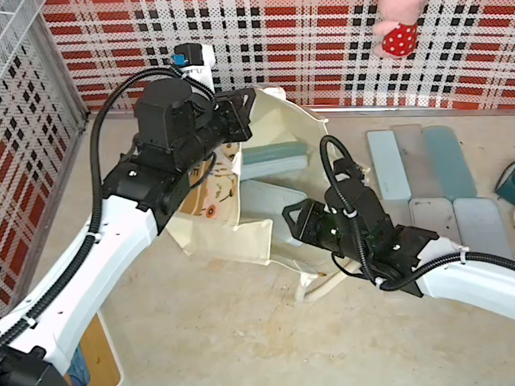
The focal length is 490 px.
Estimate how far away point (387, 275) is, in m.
0.620
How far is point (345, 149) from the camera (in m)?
0.732
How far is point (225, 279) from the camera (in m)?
0.952
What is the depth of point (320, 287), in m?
0.928
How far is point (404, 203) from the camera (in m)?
1.042
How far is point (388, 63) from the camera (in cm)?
120.5
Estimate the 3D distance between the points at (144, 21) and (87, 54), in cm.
17.6
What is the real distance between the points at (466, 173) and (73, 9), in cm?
93.0
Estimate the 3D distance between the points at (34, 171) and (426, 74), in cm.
94.4
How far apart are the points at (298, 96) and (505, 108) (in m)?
0.535
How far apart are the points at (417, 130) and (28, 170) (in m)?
0.886
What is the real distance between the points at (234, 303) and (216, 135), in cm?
39.9
